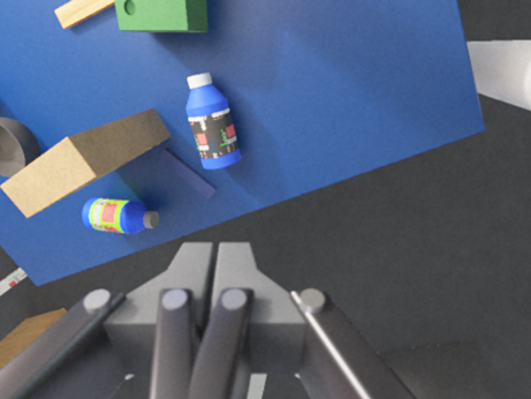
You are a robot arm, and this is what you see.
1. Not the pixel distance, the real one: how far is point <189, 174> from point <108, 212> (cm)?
16
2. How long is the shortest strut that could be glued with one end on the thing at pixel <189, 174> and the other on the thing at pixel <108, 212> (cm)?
8
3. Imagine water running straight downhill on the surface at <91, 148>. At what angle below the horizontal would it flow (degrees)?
90
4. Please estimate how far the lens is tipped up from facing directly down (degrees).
29
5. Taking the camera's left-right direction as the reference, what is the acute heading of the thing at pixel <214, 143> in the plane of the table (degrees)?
78
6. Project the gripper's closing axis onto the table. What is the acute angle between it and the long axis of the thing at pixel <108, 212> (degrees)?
1
